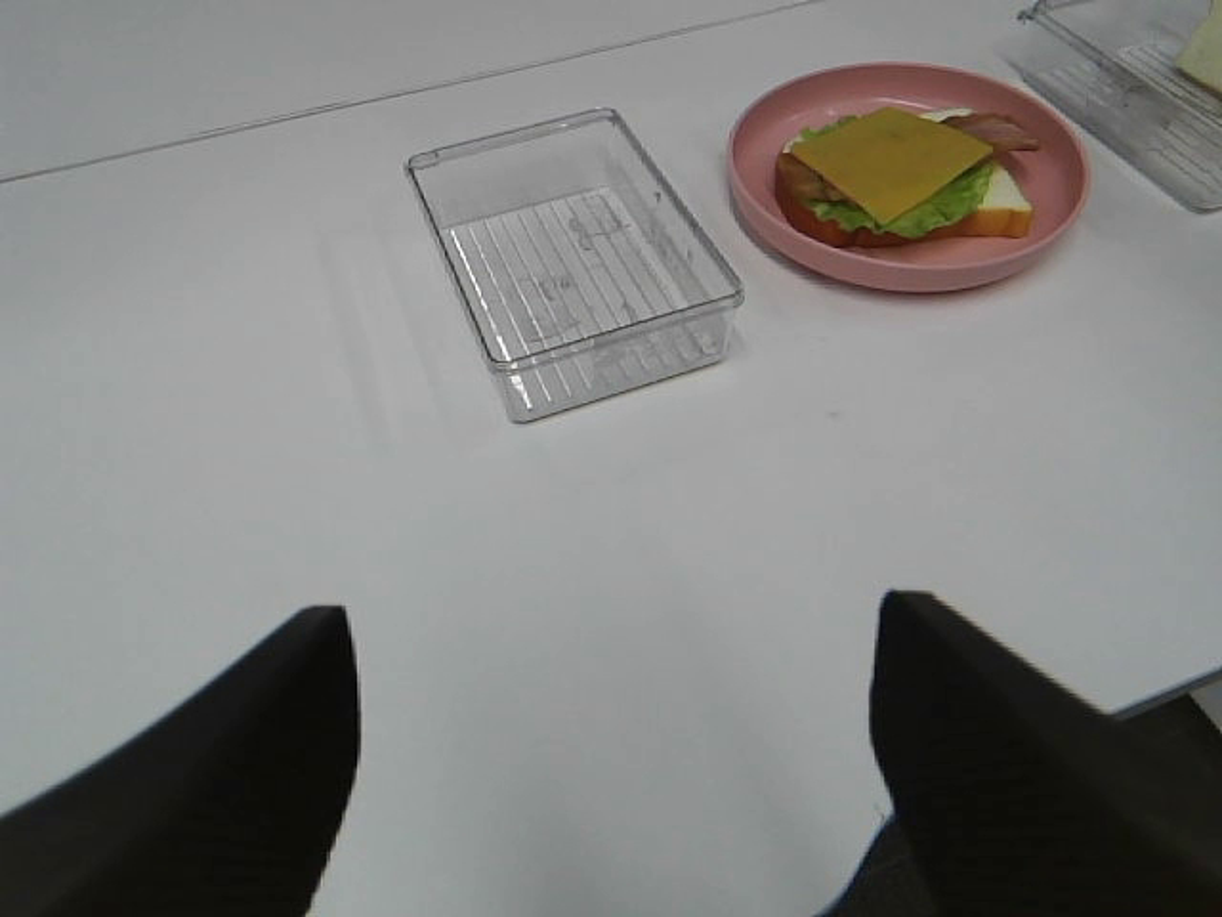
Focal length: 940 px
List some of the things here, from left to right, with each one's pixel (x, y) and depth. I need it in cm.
- clear plastic tray: [581, 276]; 55.0 cm
- bacon strip: [802, 182]; 55.1 cm
- cheese slice: [888, 161]; 55.4 cm
- green lettuce leaf: [957, 199]; 53.8 cm
- bacon strip: [1001, 132]; 56.7 cm
- bread slice: [1003, 211]; 53.7 cm
- pink plate: [1056, 180]; 56.0 cm
- clear plastic tray: [1110, 65]; 62.3 cm

